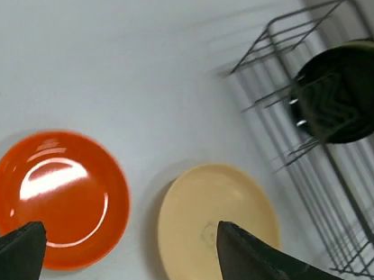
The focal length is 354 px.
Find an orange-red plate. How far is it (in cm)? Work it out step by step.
Location: (60, 198)
Opposite edges: (4, 155), (118, 241)
Apparent size = √((118 − 4)² + (241 − 155)²) = 143 px
Physical size ≈ 15.1 cm
Depth = focal length × physical size / apparent size = 354 × 15.1 / 143 = 37.4 cm
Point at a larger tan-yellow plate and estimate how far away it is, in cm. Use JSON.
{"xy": [192, 231], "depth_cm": 46.1}
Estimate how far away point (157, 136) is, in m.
0.473
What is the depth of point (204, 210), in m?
0.476
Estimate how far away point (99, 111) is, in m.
0.441
